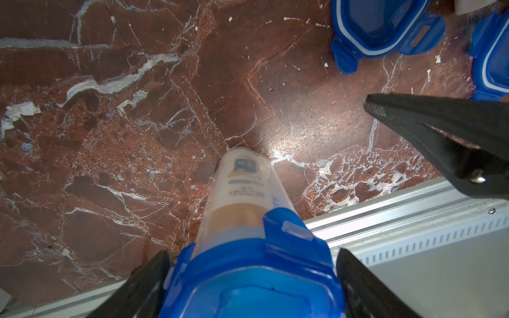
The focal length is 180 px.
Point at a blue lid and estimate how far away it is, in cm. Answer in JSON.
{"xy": [253, 277], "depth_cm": 6.4}
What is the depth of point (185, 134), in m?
0.19
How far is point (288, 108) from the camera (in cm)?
19.0
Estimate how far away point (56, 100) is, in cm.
17.1
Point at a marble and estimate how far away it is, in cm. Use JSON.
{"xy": [138, 86], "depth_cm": 17.1}
